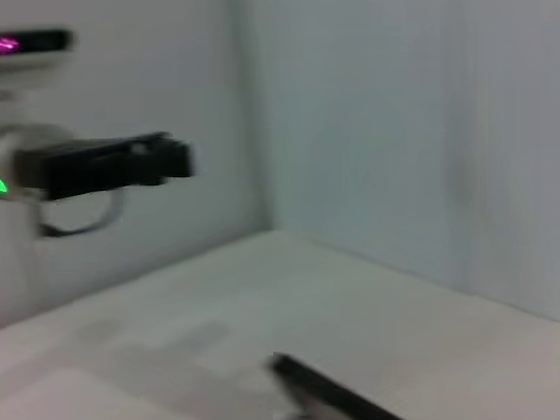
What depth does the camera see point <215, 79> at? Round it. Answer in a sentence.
Relative to the camera, point <215, 79> sits at a depth of 100 centimeters.
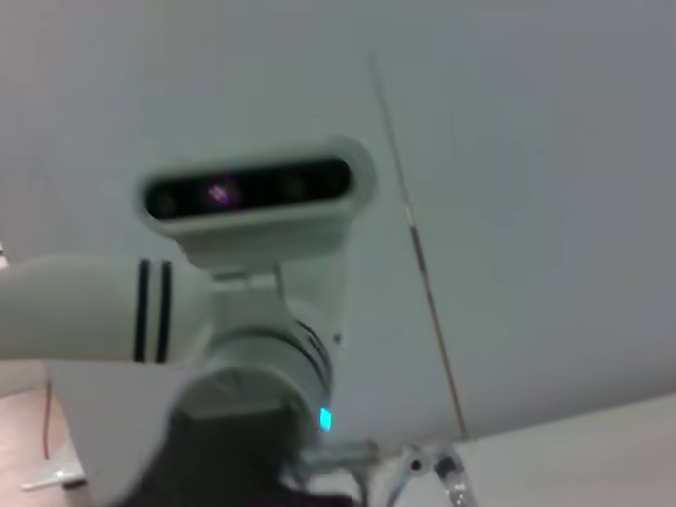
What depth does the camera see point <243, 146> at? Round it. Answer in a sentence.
Relative to the camera, point <243, 146> sits at a depth of 73 centimeters.
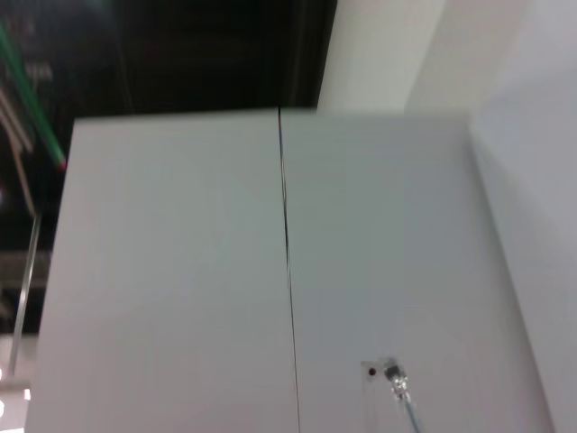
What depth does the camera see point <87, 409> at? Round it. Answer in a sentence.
Relative to the camera, point <87, 409> sits at a depth of 79 centimeters.
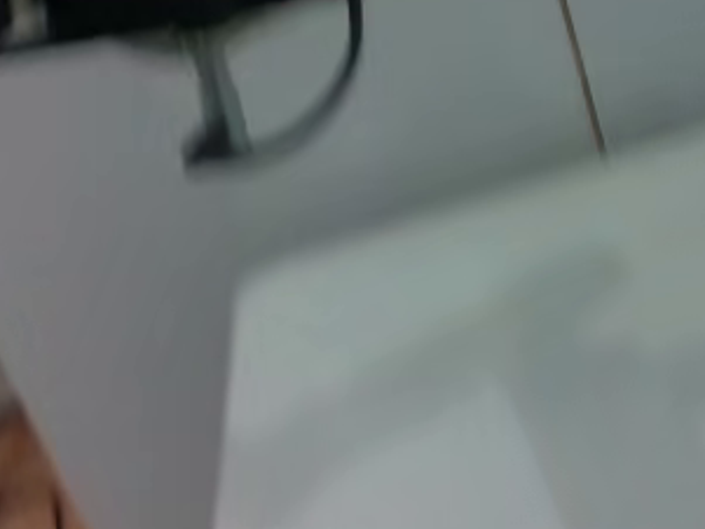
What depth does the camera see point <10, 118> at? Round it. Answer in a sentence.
Relative to the camera, point <10, 118> sits at a depth of 82 centimeters.
